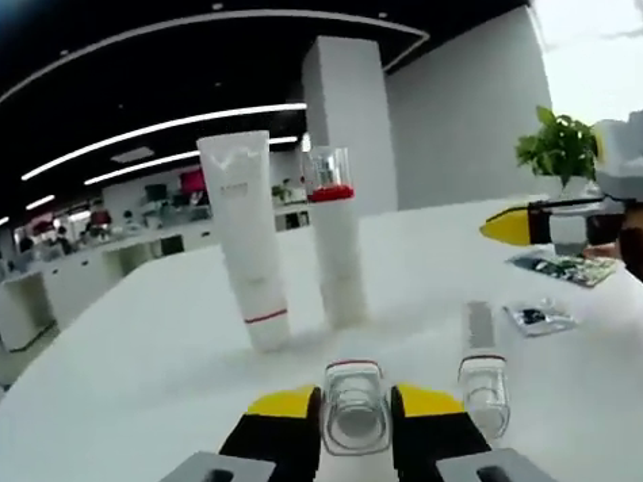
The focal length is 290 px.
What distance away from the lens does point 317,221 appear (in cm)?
25.3

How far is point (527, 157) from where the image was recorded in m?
0.829

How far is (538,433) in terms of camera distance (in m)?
0.094

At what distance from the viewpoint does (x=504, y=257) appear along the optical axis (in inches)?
15.29

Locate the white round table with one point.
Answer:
(104, 374)

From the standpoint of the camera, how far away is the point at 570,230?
5.95 inches

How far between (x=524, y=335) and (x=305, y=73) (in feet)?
11.556

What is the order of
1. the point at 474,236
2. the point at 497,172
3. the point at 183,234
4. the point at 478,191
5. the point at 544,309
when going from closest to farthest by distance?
the point at 544,309
the point at 474,236
the point at 183,234
the point at 497,172
the point at 478,191

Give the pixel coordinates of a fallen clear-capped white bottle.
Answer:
(353,404)

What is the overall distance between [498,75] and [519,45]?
417 millimetres

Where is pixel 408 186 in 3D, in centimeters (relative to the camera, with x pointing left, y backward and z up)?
(-122.3, -391.7, 79.2)

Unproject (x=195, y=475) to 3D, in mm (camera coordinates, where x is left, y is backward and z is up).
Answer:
(32, -47, -55)

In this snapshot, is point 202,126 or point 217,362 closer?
point 217,362

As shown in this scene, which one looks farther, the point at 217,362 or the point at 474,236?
the point at 474,236

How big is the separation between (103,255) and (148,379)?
2620mm

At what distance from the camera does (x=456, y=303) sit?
0.896 ft

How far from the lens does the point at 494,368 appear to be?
12.7 cm

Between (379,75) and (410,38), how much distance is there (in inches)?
29.43

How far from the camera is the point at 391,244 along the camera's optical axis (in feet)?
1.940
